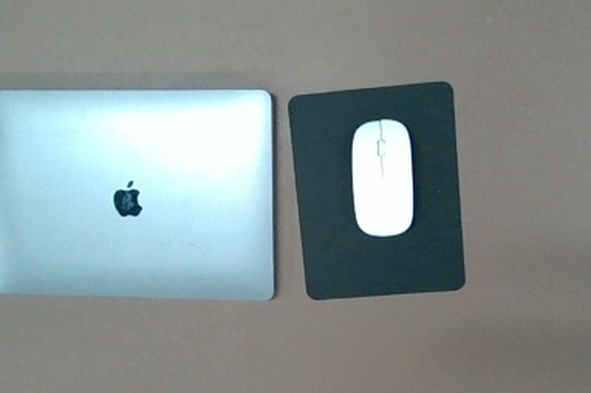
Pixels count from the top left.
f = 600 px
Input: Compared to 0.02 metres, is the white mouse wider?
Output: yes
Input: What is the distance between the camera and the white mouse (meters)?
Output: 0.590 metres
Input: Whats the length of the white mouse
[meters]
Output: 0.114 metres
